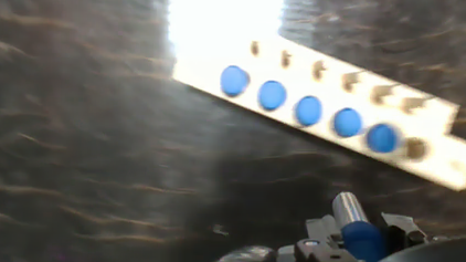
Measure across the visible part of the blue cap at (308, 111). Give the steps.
Real size ≈ 2.0 cm
Endpoints: (308, 96), (308, 125)
Size in the image = 125 − 96 = 29 px
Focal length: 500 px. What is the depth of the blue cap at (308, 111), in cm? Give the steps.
Depth = focal length × real size ÷ size in the image = 500 × 2.0 ÷ 29 = 34.5 cm
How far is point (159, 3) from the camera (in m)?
0.440
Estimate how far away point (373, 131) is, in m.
0.357
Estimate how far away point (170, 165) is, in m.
0.454
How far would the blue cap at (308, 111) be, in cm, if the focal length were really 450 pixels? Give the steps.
Depth = focal length × real size ÷ size in the image = 450 × 2.0 ÷ 29 = 31.0 cm
